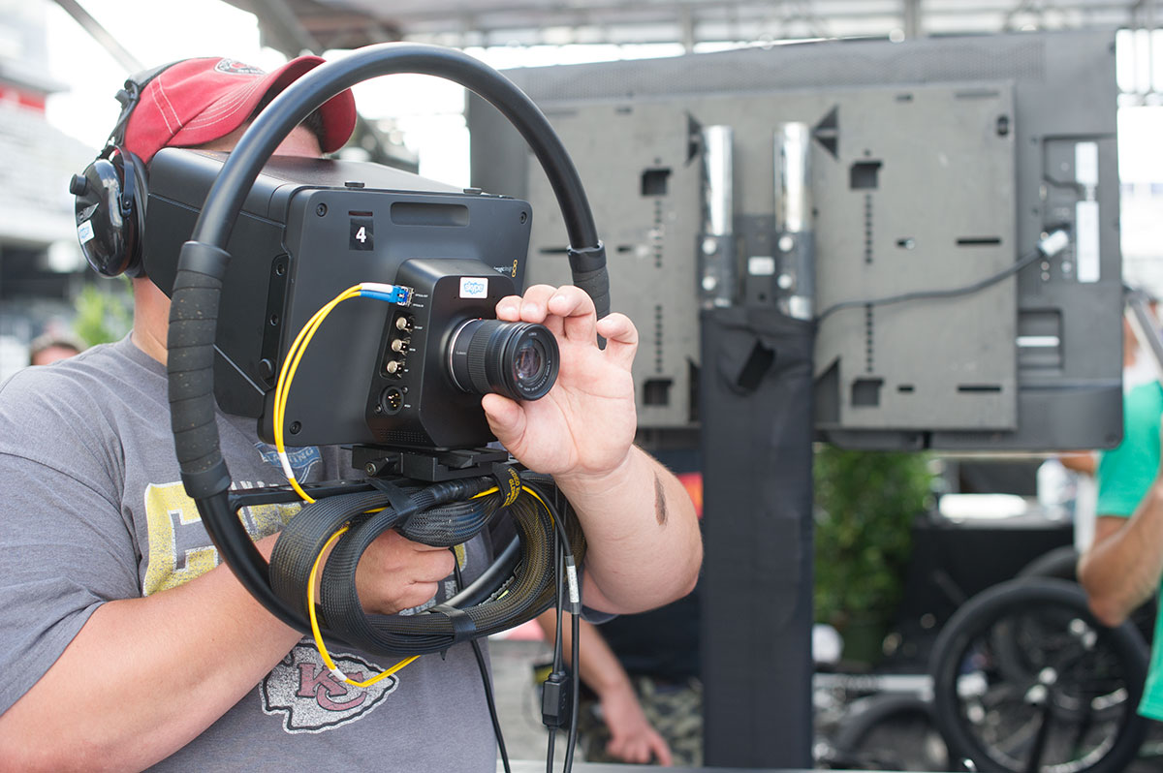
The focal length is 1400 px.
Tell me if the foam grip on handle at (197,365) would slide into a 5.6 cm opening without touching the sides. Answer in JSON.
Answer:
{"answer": true}
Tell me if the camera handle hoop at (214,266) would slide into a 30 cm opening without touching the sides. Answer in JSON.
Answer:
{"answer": false}
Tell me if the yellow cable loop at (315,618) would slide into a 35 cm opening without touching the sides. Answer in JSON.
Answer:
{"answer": true}
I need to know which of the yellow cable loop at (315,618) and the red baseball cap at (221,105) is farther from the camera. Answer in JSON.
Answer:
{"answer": "red baseball cap"}
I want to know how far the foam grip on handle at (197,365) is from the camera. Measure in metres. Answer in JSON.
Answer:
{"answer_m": 1.101}
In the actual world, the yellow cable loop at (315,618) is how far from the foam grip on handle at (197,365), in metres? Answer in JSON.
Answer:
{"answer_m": 0.240}
